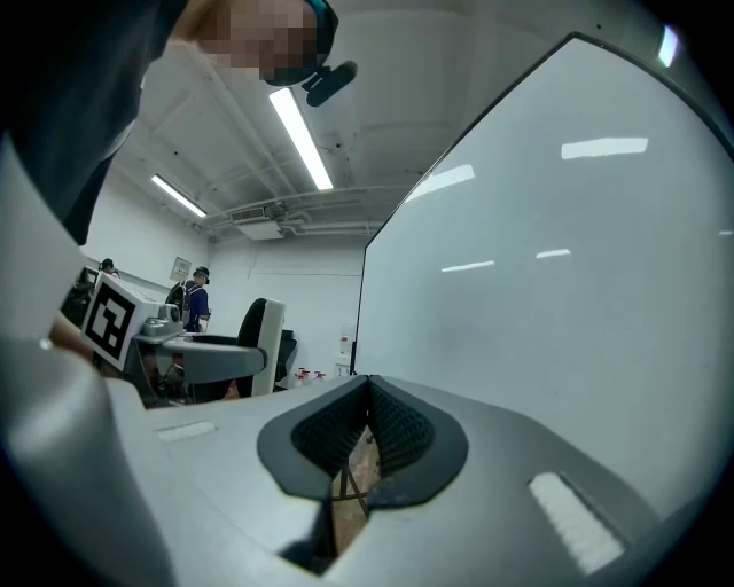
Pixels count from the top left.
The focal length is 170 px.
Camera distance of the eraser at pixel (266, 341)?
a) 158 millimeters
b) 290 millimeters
a)
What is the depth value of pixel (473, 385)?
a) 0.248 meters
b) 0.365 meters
a)
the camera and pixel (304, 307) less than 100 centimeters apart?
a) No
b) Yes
a)
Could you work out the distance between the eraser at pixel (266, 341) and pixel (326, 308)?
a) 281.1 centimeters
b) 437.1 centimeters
a)
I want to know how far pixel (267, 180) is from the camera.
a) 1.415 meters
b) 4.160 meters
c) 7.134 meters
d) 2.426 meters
d)
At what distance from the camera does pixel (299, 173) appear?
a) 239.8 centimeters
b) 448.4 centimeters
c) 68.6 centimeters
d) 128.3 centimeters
a)
